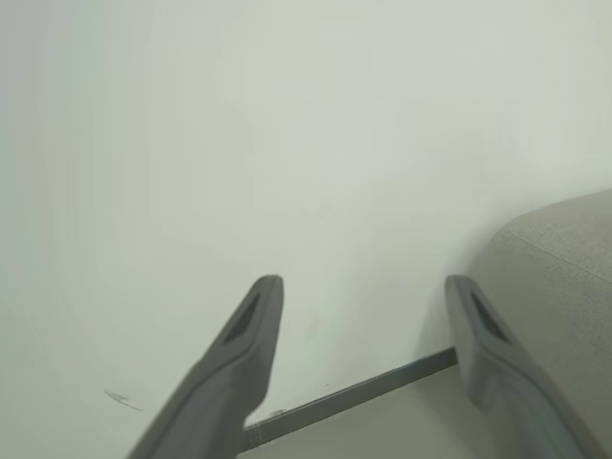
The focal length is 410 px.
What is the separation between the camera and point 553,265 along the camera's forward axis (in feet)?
1.544

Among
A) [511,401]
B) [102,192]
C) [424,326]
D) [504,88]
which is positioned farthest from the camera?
[424,326]

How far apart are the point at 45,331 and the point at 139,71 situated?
0.948 feet

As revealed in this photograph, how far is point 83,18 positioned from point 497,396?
0.428m

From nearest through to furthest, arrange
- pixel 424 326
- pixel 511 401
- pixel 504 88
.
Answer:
pixel 511 401 → pixel 504 88 → pixel 424 326

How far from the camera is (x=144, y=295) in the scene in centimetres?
49.2

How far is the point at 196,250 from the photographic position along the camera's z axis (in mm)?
490

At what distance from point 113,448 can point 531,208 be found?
70.4 cm

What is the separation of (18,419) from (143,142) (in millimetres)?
349

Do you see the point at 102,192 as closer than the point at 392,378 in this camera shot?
Yes

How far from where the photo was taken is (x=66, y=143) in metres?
0.408

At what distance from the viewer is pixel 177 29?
1.299ft

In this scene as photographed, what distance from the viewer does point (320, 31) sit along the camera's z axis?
43.4cm

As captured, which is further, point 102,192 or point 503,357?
point 102,192

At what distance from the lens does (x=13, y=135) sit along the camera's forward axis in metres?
0.392

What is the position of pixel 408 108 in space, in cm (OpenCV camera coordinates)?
(12.7, -15.0, 50.2)

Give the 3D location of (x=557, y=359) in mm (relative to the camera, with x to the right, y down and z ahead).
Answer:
(304, 160, 460)

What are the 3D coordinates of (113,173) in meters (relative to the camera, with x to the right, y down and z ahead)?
(-0.185, -0.054, 0.431)

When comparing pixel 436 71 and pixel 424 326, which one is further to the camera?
pixel 424 326

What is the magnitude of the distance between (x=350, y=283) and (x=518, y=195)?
1.022 ft

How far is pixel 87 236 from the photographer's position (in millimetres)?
447

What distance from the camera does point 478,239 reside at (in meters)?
0.635

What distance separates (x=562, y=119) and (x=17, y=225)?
0.710m
